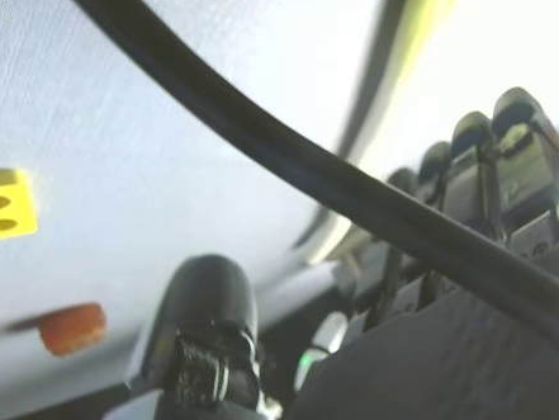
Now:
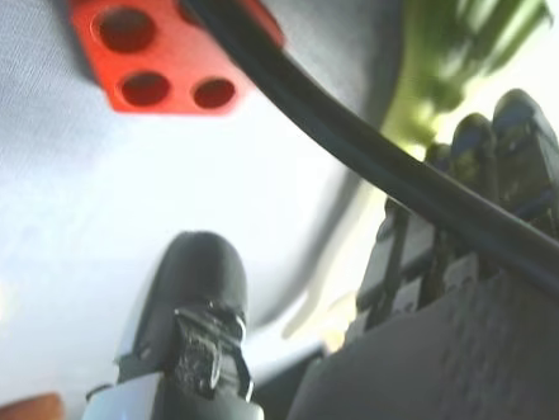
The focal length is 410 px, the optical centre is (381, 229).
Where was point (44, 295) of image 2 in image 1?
[80, 190]
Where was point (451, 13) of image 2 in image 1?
out of view
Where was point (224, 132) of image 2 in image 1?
[242, 9]
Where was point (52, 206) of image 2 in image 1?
[80, 85]
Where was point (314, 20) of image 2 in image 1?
out of view
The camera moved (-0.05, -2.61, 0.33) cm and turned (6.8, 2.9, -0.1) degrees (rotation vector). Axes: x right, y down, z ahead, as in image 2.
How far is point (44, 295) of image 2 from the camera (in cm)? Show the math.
Match in image 1: (80, 190)
Lens distortion: small
With the camera's turn undone = (80, 190) rotated by (-6.8, -2.9, 0.1) degrees = (48, 238)
Shift in y = 238 − 295 = -57 px
Pixels from centre = 238 − 229 = 9 px
Depth = (focal length × move down − pixels from centre × move ahead) ÷ shift = (410 × (-2.61) − 9 × 0.33) ÷ (-57) = (-1070.1 − 2.97) ÷ (-57) = -1073.07 ÷ (-57) = 18.8 cm
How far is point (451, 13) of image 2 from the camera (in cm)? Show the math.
Match in image 1: out of view, so can't triangulate
Depth by eye ≈ 12.3 cm
